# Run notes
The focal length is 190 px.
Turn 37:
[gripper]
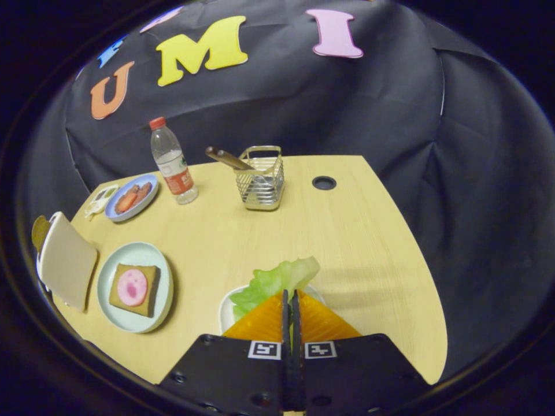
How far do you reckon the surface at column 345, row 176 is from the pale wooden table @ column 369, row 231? ~7.8 in
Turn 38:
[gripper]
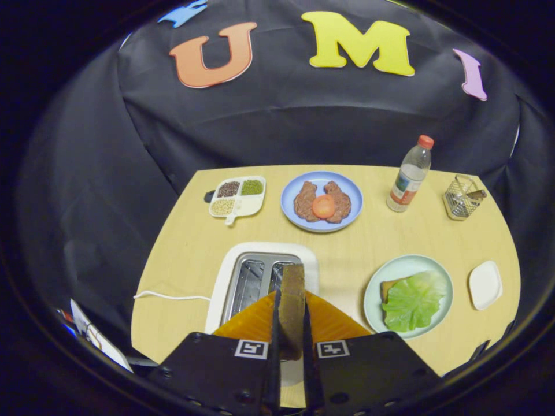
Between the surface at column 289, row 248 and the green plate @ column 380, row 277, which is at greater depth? My answer is the green plate @ column 380, row 277.
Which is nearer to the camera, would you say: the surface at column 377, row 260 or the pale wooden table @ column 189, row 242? The surface at column 377, row 260, it seems.
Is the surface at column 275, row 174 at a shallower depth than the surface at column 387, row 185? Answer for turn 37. Yes
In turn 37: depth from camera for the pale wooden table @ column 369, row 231 Close to 11.4 in.
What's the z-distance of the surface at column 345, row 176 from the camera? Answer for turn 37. It's roughly 17.1 in from the lens.
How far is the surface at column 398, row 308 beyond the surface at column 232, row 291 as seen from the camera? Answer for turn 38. Just about 1.7 in.
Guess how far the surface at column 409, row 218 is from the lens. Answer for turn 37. Close to 27.2 in.
